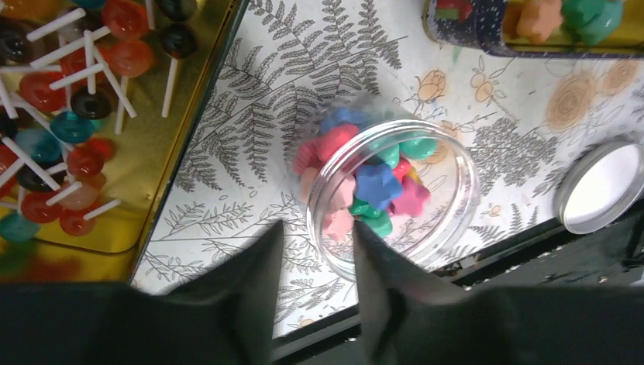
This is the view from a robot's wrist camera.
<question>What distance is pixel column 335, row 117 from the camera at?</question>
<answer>16.6 centimetres</answer>
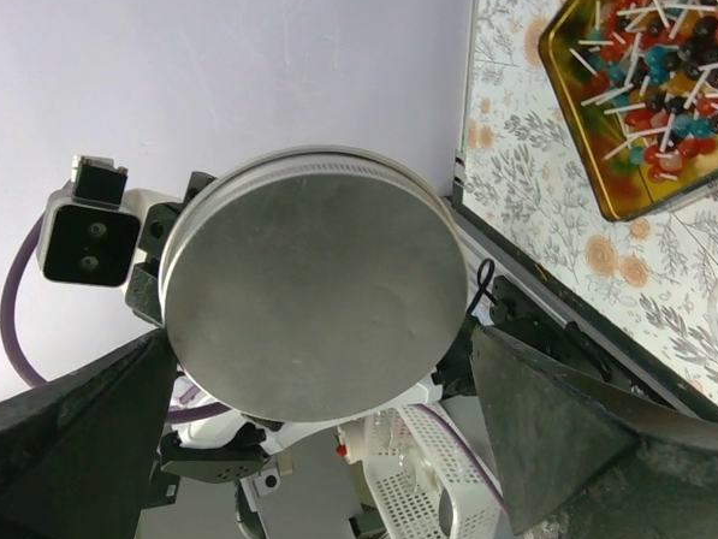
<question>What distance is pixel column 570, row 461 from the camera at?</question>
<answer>9.0 centimetres</answer>
